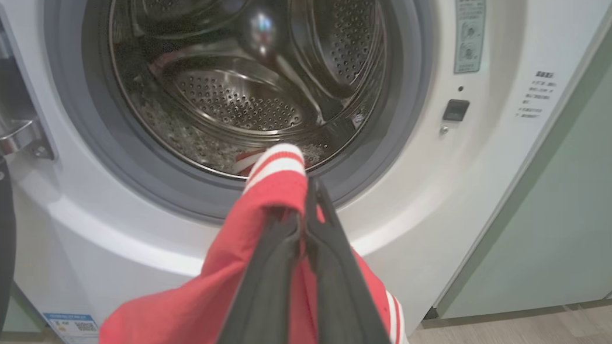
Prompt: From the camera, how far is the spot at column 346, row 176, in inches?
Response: Somewhere near 13in.

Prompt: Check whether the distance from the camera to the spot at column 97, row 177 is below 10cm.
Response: No

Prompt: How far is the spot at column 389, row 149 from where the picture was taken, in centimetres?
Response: 30cm from the camera.

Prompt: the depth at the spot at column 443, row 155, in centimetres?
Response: 32cm from the camera.

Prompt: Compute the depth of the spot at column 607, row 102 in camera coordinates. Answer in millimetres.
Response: It's about 280mm away.

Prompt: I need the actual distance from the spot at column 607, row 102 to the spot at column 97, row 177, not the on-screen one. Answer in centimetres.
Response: Just about 54cm.

